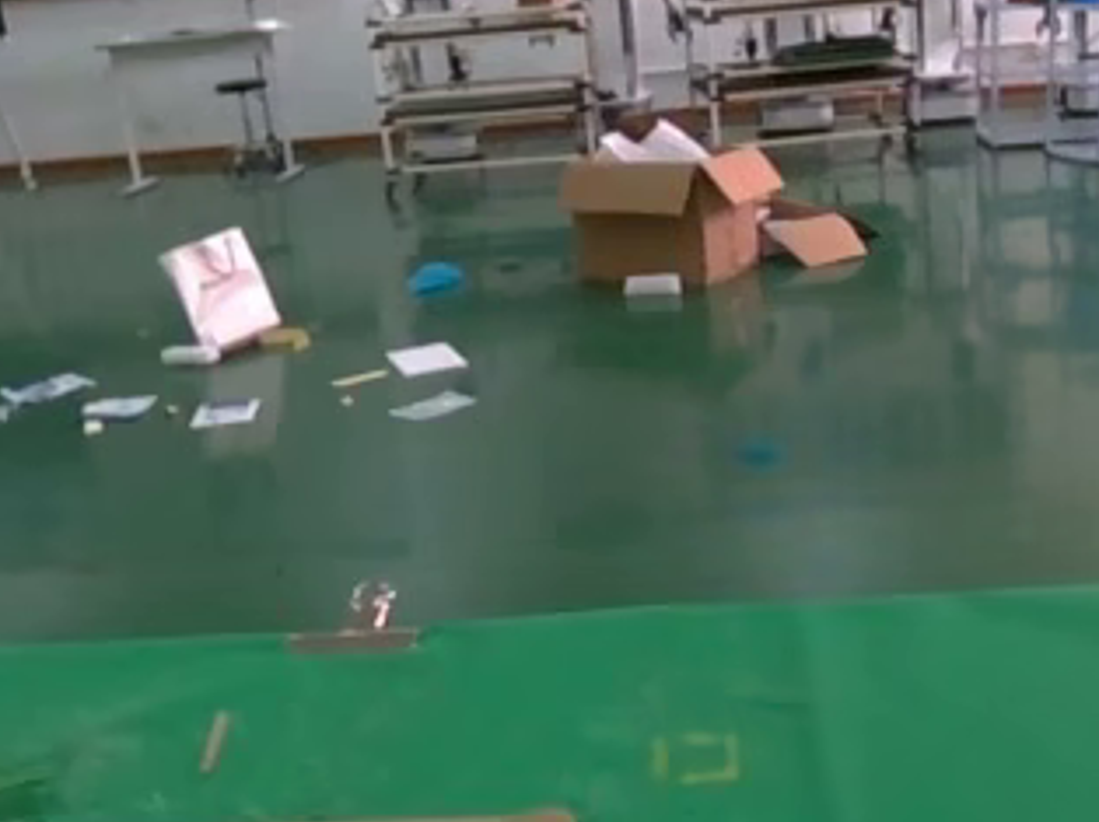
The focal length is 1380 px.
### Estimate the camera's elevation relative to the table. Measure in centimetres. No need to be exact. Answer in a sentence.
The camera is at 34 cm.

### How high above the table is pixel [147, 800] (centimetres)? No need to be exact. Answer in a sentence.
It's 0 cm up.

